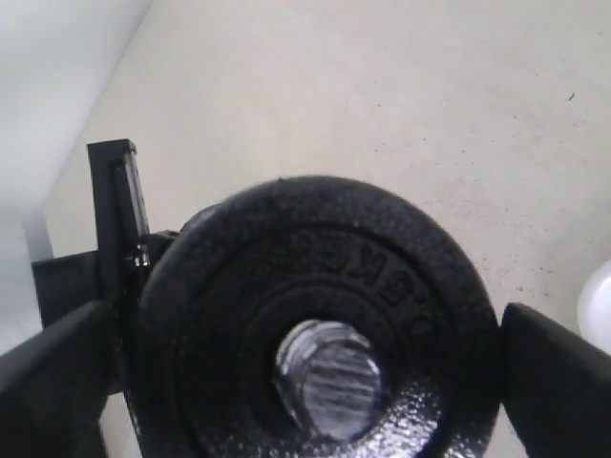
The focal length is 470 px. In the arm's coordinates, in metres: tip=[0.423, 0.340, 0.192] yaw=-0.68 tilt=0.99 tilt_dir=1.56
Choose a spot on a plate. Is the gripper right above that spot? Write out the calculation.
Plate: pixel (316, 257)
Spot straight below the gripper: (301, 333)
Offset right in the picture ~ 0.016 m
Offset up in the picture ~ 0.015 m
Picture right, in the arm's axes = (cos(yaw), sin(yaw)) = (cos(-0.68), sin(-0.68)) = (0.778, -0.629)
Picture up, in the arm's axes = (-sin(yaw), cos(yaw)) = (0.629, 0.778)
Move = offset right * picture right + offset up * picture up = 0.016 * (0.778, -0.629) + 0.015 * (0.629, 0.778) = (0.022, 0.002) m
Target = tip + move = (0.423, 0.340) + (0.022, 0.002) = (0.445, 0.342) m
Length of the move = sqrt(0.022**2 + 0.002**2) = 0.022 m
Lined up (within 0.02 m)? 0.022 >= 0.02, so no
